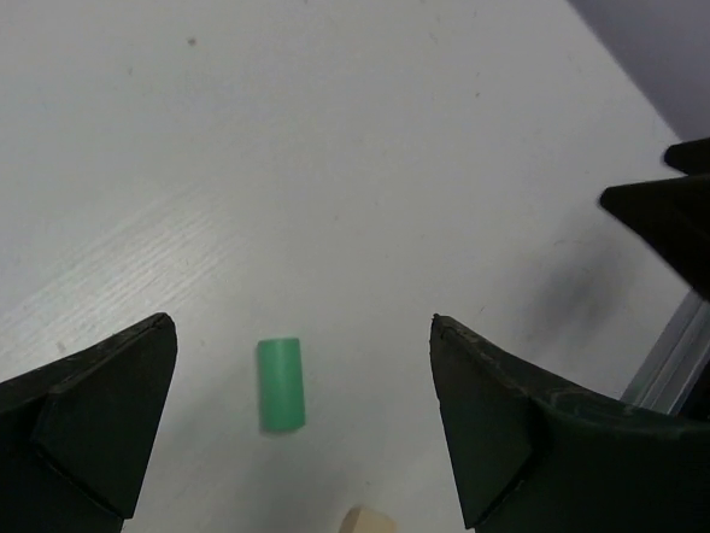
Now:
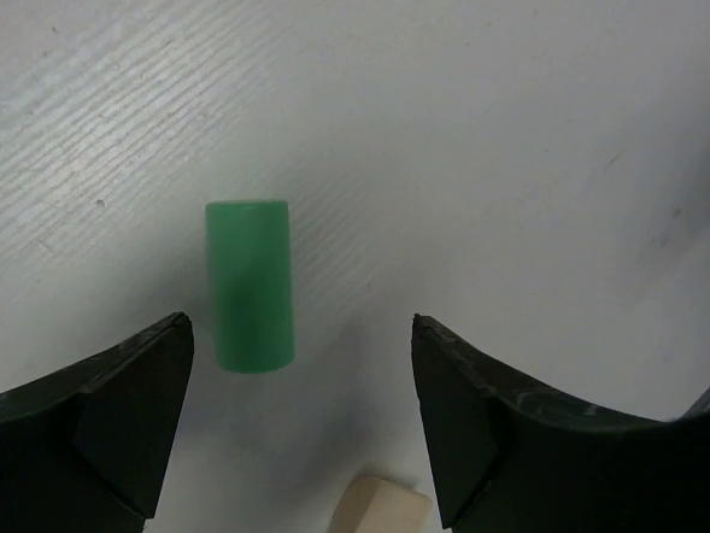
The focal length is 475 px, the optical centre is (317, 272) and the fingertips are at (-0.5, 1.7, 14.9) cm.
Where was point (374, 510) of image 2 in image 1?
[360, 528]
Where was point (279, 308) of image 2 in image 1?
[295, 393]
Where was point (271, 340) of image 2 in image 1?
[290, 411]
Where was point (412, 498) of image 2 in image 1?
[384, 521]
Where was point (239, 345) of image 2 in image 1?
[270, 415]
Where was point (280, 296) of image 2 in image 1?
[296, 387]
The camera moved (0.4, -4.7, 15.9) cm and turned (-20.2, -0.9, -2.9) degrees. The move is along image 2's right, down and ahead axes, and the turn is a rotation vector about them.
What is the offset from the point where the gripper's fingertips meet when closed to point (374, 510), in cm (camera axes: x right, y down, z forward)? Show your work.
Match in image 1: (360, 528)
Lens distortion: small
Corrected for the turn = (360, 528) rotated by (20.2, 0.9, 2.9) degrees = (355, 342)
Shift in y = 342 − 510 = -168 px
Pixels from centre = 342 − 272 = 70 px
Depth = (focal length × move down − pixels from centre × move ahead) / shift = (475 × (-4.7) − 70 × 15.9) / (-168) = (-2232.5 − 1113) / (-168) = -3345.5 / (-168) = 19.9 cm
Right of the camera = (x − centre x) × depth / focal length = (374 − 317) × 19.9 / 475 = 2.4 cm
Down from the camera = (y − centre y) × depth / focal length = (510 − 272) × 19.9 / 475 = 10.0 cm
Offset = (right, down, depth) − fingertips = (2.4, 10.0, 19.9) − (-0.5, 1.7, 14.9) = (2.9, 8.3, 5.0) cm
Between the fingers? no
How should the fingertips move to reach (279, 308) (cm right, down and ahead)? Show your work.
Match in image 1: (295, 393)
Lens distortion: small
Corrected for the turn = (295, 393) rotated by (20.2, 0.9, 2.9) degrees = (301, 222)
Shift in y = 222 − 308 = -86 px
Pixels from centre = 222 − 272 = -50 px
Depth = (focal length × move down − pixels from centre × move ahead) / shift = (475 × (-4.7) − (-50) × 15.9) / (-86) = (-2232.5 − (-795)) / (-86) = -1437.5 / (-86) = 16.7 cm
Right of the camera = (x − centre x) × depth / focal length = (279 − 317) × 16.7 / 475 = -1.3 cm
Down from the camera = (y − centre y) × depth / focal length = (308 − 272) × 16.7 / 475 = 1.3 cm
Offset = (right, down, depth) − fingertips = (-1.3, 1.3, 16.7) − (-0.5, 1.7, 14.9) = (-0.8, -0.4, 1.8) cm
Between the fingers? maybe
